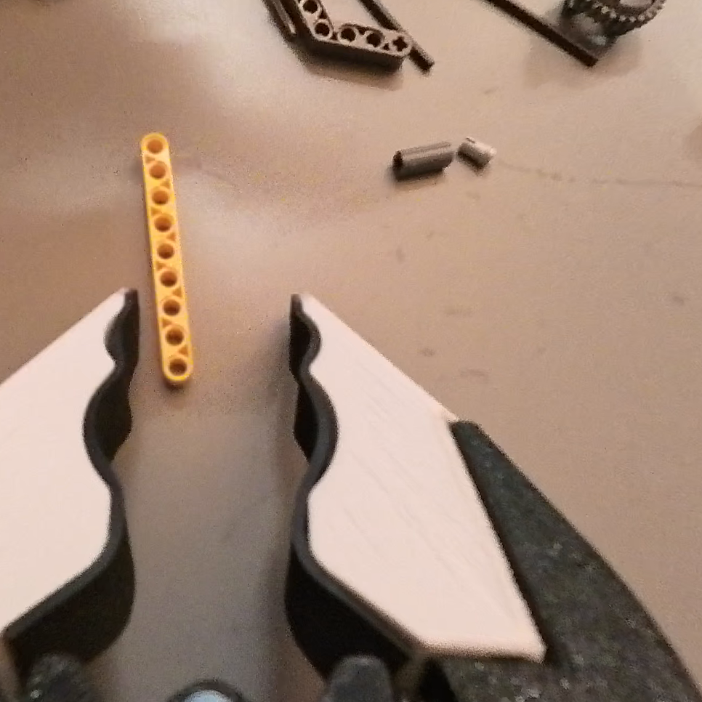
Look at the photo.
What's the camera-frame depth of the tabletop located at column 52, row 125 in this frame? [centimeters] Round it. 16 centimetres
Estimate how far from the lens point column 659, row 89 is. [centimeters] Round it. 22 centimetres
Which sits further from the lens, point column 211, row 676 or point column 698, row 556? Point column 698, row 556
